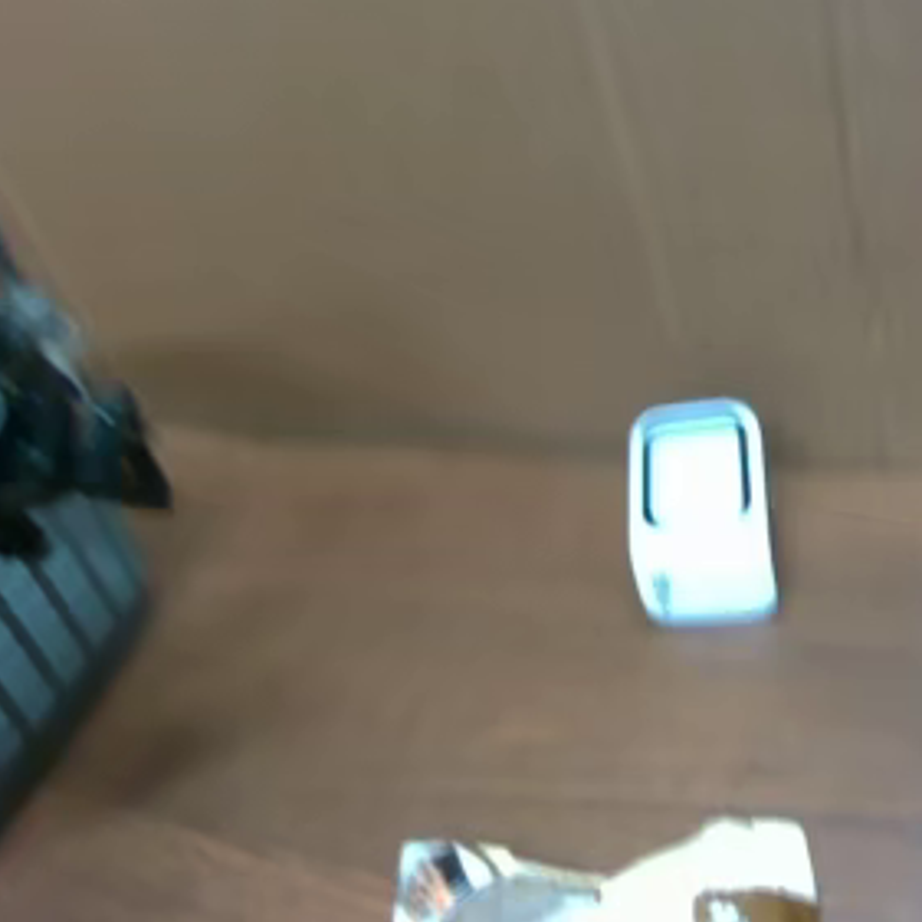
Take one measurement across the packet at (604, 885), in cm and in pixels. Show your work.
Physical size: about 22.0 cm
Opposite edges: (398, 885), (812, 885)
Apparent size = 812 - 398 = 414 px
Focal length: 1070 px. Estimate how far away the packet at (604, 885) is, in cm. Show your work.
Distance from the camera = focal length * physical size / apparent size = 1070 * 22.0 / 414 = 56.9 cm
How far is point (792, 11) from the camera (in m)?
0.60
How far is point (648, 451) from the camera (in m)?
0.74
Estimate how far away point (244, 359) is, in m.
1.01
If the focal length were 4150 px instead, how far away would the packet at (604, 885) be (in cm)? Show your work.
Distance from the camera = focal length * physical size / apparent size = 4150 * 22.0 / 414 = 220.5 cm
